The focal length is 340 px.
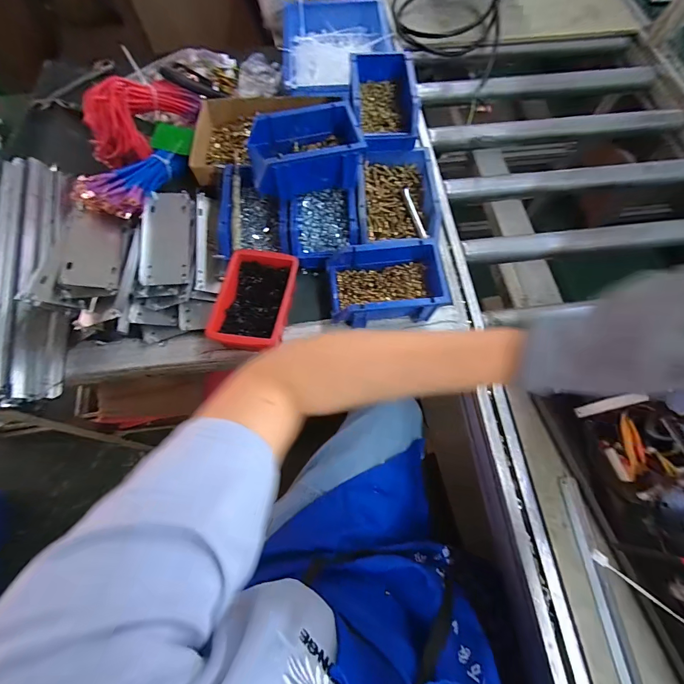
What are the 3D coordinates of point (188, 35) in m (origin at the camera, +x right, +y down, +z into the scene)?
(-0.605, -1.212, 1.338)

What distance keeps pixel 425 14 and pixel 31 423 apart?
1655 mm

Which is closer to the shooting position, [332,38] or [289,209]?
[289,209]

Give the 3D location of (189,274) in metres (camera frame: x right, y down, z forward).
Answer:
(-0.224, -0.099, 0.499)

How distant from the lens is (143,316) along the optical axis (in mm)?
496

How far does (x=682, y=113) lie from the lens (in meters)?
0.769

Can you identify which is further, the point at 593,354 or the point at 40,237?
the point at 40,237

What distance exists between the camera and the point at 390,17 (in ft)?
2.655

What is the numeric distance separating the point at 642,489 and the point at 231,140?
82.2cm

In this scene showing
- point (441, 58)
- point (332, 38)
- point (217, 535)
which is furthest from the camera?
point (441, 58)

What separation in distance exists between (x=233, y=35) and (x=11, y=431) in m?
1.634

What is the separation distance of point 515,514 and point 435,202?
45.0 centimetres

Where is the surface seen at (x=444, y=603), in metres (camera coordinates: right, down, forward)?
(0.144, 0.367, 0.475)

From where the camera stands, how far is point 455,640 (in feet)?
1.510

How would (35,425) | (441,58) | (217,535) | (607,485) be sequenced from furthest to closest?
(35,425) > (441,58) > (607,485) > (217,535)

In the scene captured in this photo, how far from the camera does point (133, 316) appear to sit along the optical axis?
1.602 feet

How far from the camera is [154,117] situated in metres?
0.668

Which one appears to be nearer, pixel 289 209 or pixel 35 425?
pixel 289 209

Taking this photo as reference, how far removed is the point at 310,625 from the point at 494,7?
119.3 centimetres

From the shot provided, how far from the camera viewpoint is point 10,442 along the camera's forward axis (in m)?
1.034

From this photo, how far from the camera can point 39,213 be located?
21.01 inches

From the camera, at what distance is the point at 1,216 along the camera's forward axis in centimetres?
50.9

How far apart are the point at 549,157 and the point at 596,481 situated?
1.019m
